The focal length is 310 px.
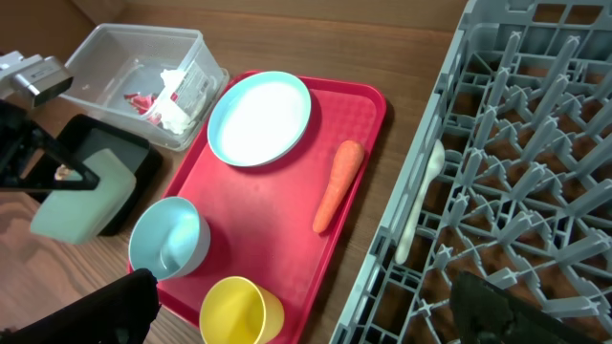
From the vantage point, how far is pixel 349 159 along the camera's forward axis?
40.6 centimetres

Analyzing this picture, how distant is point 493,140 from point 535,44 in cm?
14.6

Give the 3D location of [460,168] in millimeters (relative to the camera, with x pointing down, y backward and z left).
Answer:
(-3, -370, -189)

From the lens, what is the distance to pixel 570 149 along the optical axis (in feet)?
1.113

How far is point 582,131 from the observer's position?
355 mm

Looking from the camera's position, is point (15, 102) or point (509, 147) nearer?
point (15, 102)

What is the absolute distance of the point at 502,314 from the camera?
0.071 metres

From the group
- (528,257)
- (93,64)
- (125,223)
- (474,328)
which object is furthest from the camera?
(93,64)

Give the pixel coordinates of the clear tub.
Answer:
(116, 48)

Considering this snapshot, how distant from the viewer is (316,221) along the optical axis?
0.403 m

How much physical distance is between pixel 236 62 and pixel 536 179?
1.739ft

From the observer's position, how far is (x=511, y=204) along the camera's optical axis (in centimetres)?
34.5

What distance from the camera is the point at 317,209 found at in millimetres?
425

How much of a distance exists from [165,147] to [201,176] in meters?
0.112

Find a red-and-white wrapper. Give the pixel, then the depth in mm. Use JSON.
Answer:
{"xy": [144, 98], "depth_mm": 637}

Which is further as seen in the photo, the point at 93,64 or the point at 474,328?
the point at 93,64

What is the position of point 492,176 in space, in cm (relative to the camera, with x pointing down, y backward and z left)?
(0.6, -36.1, -22.3)

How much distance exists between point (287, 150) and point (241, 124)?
0.112 meters

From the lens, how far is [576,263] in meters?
0.296
